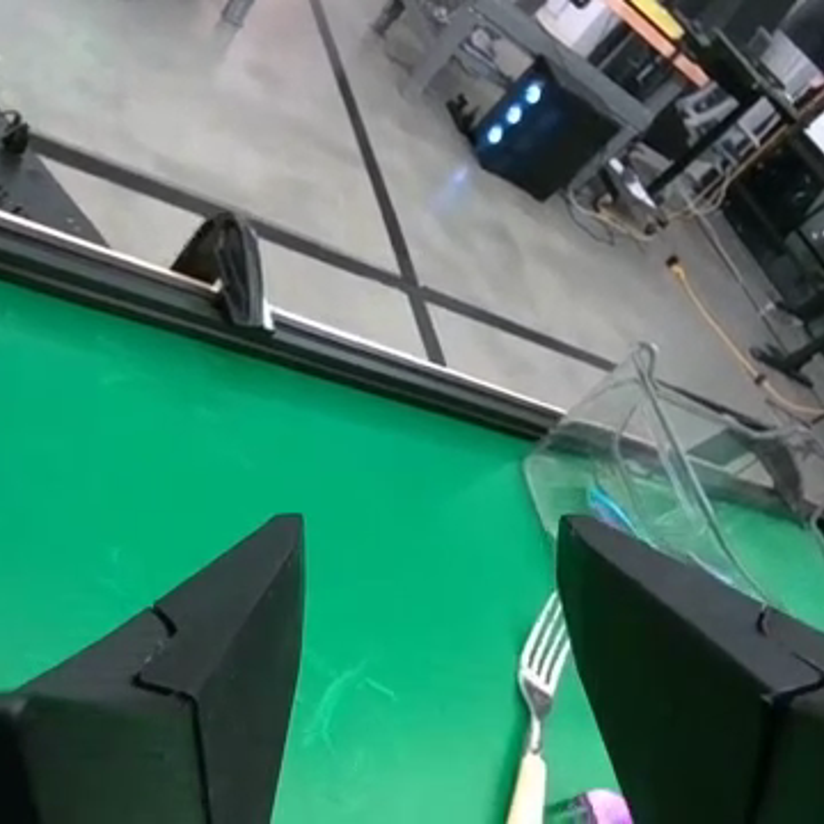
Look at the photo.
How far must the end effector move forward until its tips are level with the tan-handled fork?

0.230 metres

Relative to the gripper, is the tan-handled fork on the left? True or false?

False

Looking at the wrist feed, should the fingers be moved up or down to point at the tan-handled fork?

Down

